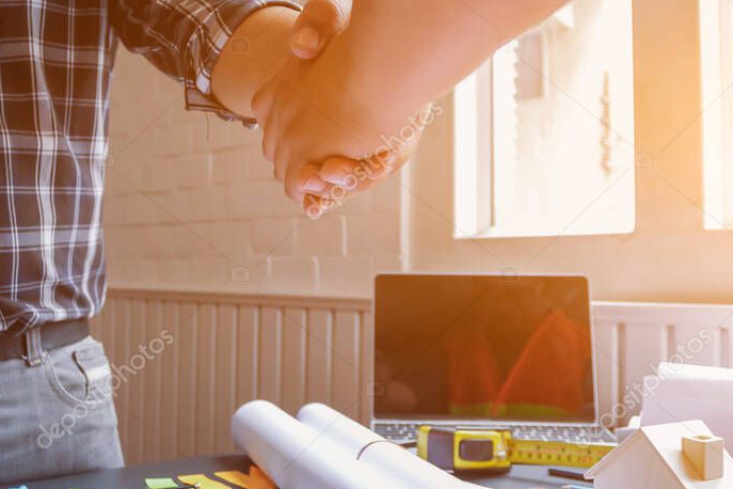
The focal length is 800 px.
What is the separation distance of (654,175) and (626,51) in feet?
0.91

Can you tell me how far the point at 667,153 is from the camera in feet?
4.97

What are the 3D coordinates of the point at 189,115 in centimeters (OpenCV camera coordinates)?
(-55, -40, 243)

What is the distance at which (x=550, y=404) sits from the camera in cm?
130

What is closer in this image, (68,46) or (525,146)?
(68,46)

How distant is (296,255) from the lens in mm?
2122

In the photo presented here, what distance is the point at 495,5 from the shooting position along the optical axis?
29 cm

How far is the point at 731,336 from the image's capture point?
4.53 feet

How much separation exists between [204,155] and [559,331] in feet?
4.55

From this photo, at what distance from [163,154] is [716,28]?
1.65m

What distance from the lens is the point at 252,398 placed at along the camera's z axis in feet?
7.07

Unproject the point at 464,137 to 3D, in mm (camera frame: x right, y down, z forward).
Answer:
(226, -249, 1859)

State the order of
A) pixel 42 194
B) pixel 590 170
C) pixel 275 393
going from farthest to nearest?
pixel 275 393, pixel 590 170, pixel 42 194

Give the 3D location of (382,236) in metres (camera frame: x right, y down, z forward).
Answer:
(0.04, -0.02, 1.95)

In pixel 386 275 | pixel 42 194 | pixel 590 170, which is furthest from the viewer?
pixel 590 170

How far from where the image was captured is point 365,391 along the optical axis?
1.89 m

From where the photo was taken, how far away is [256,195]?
7.30 feet

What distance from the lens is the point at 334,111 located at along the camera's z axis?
0.49m

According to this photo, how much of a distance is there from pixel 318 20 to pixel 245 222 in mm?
1770

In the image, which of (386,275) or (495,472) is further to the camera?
(386,275)

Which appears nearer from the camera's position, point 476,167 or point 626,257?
point 626,257

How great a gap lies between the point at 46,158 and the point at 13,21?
0.58ft

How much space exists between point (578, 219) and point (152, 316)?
1.40 metres
